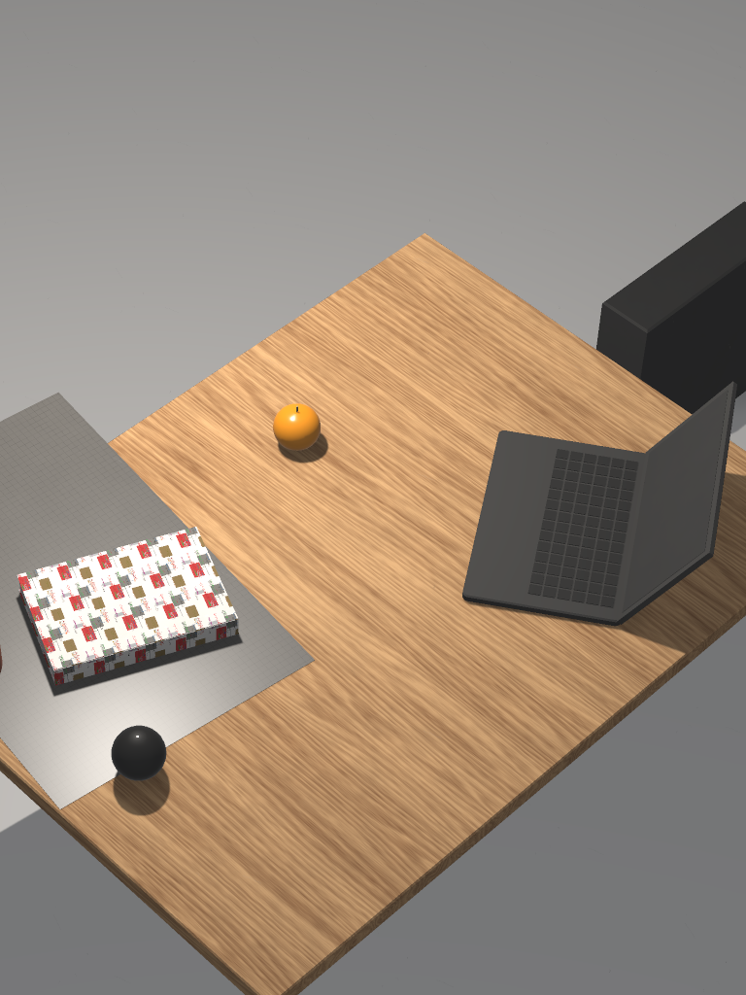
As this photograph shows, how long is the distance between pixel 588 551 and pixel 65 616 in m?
0.689

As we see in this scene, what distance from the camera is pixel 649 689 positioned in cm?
318.9

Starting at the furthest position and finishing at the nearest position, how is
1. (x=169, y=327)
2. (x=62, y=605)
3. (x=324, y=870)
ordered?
(x=169, y=327) > (x=62, y=605) > (x=324, y=870)

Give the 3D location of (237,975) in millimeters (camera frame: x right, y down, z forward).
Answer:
(-155, 547, 2884)

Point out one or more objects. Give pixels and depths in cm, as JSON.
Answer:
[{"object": "book", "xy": [126, 605], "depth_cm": 320.5}]

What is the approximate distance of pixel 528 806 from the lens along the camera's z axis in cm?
412.0

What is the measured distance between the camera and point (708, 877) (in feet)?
13.245

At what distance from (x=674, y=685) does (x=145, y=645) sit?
1395 mm

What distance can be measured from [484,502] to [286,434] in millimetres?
283

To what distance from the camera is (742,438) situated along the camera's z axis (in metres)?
4.695

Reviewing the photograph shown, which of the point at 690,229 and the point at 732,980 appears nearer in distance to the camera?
the point at 732,980

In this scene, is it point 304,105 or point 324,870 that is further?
point 304,105

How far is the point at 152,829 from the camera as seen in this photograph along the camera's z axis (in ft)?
9.890

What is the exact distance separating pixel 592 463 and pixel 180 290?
5.526 ft

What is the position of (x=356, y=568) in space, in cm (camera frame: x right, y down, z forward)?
(-2.1, 9.4, 329.9)

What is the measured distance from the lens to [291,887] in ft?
9.727

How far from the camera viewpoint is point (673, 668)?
10.533ft

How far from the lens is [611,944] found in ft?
12.952
